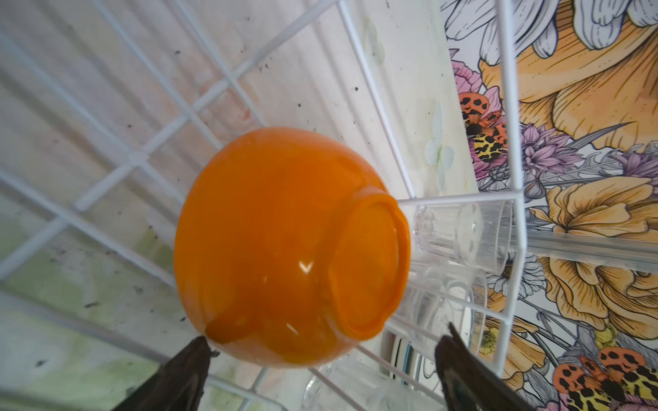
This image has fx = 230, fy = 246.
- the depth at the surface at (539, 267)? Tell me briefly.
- Somewhere near 53.1 cm.
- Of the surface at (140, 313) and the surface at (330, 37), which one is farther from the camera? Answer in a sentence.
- I think the surface at (330, 37).
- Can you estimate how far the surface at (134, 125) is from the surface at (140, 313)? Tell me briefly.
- Estimated: 8.0 cm.
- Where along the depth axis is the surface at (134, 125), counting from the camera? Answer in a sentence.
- The depth is 10.0 cm.
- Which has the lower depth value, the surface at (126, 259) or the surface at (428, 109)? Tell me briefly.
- The surface at (126, 259).
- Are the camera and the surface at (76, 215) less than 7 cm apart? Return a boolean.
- False
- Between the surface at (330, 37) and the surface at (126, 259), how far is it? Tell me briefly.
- About 18.7 cm.
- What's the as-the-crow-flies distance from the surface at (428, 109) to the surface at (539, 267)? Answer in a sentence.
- That's roughly 49.3 cm.
